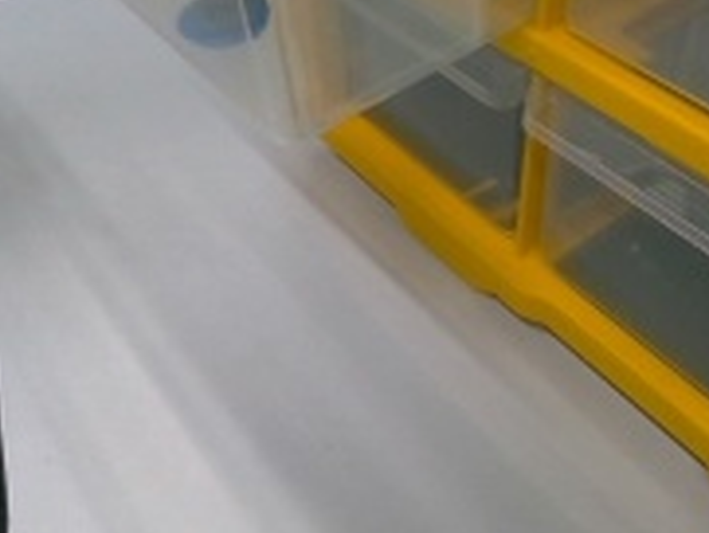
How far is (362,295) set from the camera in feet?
1.16

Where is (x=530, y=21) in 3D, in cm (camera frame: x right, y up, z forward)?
(5.2, 7.3, 26.0)

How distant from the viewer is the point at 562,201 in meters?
0.30

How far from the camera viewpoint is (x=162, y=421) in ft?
1.03

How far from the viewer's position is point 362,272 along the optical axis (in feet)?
1.19

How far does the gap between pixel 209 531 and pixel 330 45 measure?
0.16 m

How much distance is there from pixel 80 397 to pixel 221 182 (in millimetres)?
131

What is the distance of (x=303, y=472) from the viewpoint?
0.971 ft

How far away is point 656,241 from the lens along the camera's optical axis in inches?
10.60

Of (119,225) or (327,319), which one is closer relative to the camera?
(327,319)

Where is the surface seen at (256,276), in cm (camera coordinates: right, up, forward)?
(-4.2, -0.4, 36.5)

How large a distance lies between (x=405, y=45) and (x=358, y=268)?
0.463ft

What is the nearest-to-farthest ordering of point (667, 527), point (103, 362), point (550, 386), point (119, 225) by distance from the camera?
point (667, 527), point (550, 386), point (103, 362), point (119, 225)

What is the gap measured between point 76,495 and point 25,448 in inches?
1.25

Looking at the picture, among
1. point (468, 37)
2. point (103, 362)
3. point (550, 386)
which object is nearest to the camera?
point (468, 37)

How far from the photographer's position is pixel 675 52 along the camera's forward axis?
0.23m

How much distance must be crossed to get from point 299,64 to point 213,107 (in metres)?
0.24

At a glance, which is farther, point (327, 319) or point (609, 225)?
point (327, 319)

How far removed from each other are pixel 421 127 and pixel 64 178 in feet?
0.60

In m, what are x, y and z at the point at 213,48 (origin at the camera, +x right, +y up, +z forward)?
(-0.041, 0.062, 0.247)

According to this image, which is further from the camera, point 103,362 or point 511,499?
point 103,362

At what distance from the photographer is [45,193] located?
1.355 ft

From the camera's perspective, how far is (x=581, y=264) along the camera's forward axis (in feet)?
1.00
